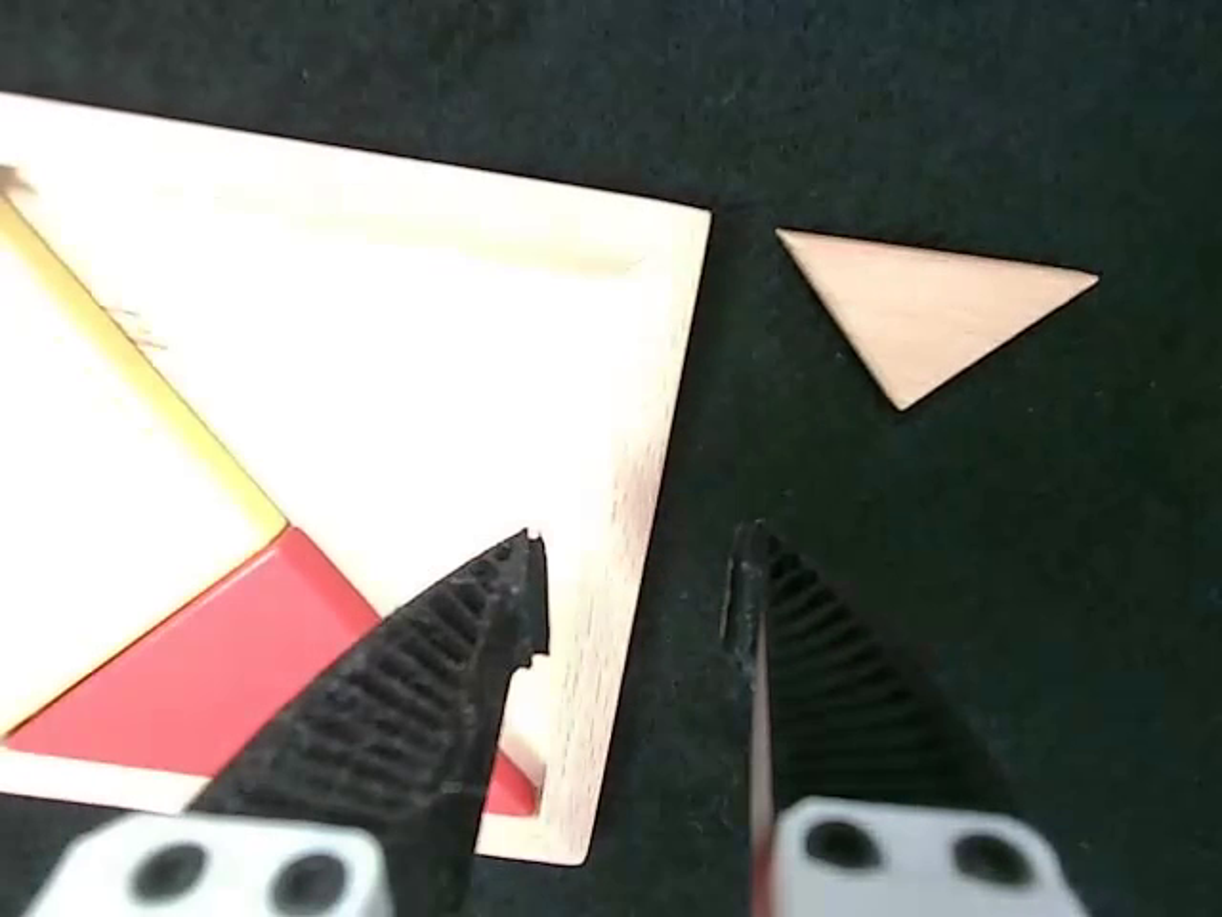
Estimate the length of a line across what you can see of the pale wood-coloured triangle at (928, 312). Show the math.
True size ≈ 2.3 cm
Edges: (916, 402), (937, 251)
Apparent size = √((937 - 916)² + (402 - 251)²) = 152 px
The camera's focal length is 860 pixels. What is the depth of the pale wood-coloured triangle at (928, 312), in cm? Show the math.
Distance from the camera = focal length × true size / apparent size = 860 × 2.3 / 152 = 13.0 cm
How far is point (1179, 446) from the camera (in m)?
0.147
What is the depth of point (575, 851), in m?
0.162
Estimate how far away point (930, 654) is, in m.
0.158
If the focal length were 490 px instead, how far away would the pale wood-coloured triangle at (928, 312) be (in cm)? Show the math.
Distance from the camera = focal length × true size / apparent size = 490 × 2.3 / 152 = 7.4 cm
